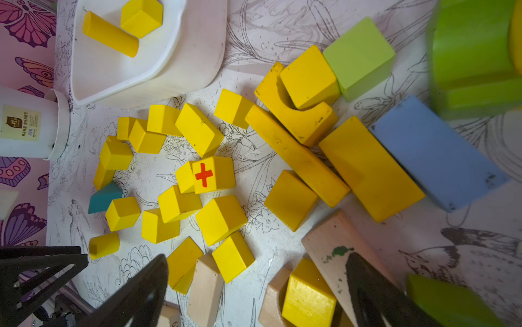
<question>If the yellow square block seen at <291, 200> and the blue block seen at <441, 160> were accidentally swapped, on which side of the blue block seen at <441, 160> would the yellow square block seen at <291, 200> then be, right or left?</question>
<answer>Right</answer>
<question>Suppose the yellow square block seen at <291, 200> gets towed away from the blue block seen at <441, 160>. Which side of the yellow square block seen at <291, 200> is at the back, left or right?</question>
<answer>Right</answer>
